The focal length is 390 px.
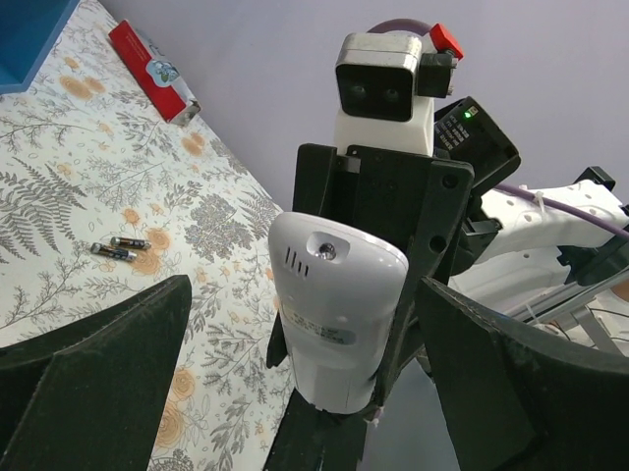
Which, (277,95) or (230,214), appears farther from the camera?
(277,95)

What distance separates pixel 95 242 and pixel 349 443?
0.381m

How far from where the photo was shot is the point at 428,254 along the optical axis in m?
0.192

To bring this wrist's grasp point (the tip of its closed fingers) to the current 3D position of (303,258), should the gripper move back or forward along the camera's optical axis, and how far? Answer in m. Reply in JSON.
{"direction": "back", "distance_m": 0.035}

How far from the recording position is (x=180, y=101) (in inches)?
24.43

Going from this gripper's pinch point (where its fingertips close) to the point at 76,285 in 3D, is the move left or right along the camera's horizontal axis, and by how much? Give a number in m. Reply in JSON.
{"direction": "left", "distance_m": 0.202}

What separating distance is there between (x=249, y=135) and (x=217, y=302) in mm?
424

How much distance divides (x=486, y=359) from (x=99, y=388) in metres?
0.090

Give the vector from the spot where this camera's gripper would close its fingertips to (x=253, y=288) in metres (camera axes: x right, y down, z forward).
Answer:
(-0.072, 0.050, 0.380)

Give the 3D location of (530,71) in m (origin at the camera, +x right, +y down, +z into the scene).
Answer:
(0.366, -0.276, 0.624)

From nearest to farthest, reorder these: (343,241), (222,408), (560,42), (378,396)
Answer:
(343,241) → (378,396) → (222,408) → (560,42)

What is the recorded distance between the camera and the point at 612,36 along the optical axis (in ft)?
1.917

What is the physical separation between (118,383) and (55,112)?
465 millimetres

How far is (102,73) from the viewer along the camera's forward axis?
566 mm

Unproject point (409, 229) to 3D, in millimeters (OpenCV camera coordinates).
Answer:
(54, -5, 205)

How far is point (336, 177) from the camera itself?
0.726 feet

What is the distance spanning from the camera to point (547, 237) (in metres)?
0.394

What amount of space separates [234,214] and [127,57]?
1.038 feet

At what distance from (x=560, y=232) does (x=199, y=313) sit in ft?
1.288

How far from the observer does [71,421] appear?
7.5 cm

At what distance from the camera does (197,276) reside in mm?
461

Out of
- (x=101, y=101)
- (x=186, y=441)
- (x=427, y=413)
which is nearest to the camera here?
(x=186, y=441)

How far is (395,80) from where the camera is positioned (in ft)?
0.631

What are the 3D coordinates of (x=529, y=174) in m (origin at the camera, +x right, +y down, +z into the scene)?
(0.396, -0.116, 0.680)

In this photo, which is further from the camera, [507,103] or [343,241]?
[507,103]

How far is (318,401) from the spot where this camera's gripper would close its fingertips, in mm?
74

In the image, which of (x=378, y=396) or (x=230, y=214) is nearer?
(x=378, y=396)
